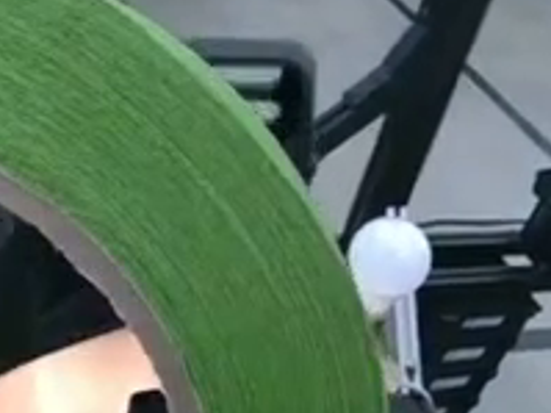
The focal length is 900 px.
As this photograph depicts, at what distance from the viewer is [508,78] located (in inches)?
147.33

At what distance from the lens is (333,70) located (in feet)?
10.75

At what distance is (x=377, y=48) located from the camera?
3535mm

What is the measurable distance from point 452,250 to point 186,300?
0.83m

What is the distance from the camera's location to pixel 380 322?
70.0 centimetres

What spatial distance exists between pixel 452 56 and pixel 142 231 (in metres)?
0.62

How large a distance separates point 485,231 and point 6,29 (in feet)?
2.91

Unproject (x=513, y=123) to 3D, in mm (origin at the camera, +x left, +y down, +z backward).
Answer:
(-864, -297, -3427)

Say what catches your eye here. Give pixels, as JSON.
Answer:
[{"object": "green ring", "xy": [220, 250]}]

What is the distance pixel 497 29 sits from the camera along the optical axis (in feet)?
13.75

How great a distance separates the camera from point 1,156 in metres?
0.08

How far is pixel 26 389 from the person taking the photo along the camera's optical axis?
62.4cm

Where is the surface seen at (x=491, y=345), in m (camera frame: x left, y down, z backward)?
(-0.214, 0.140, -0.911)

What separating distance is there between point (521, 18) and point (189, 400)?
14.821 ft

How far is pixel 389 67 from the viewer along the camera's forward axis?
26.86 inches
